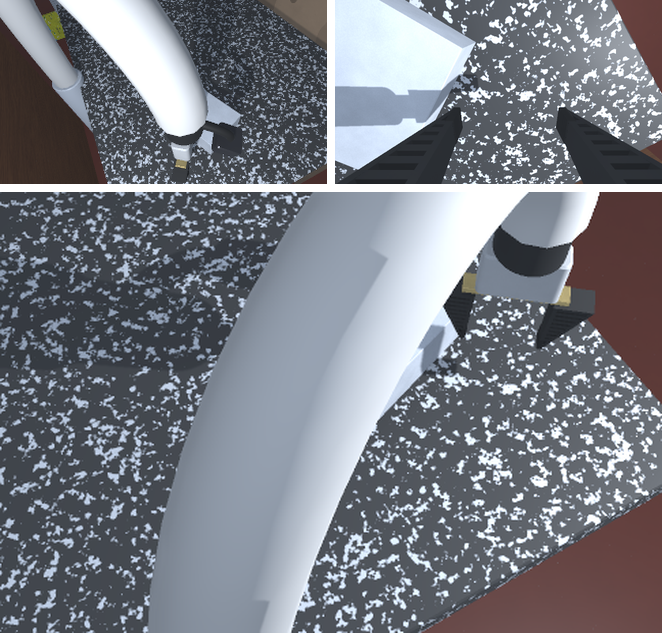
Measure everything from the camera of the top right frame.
Query: left or right of the jaws: the box at [369, 66]
Result: Left
Query: By how much should the gripper move forward to bring its tips level with the box at [369, 66]? Use inches.
Result: 0.7 inches
Query: How far is the box at [369, 66] displaced vertically from the end effector's aim, in the end effector frame? Use inches.
Result: 1.2 inches up
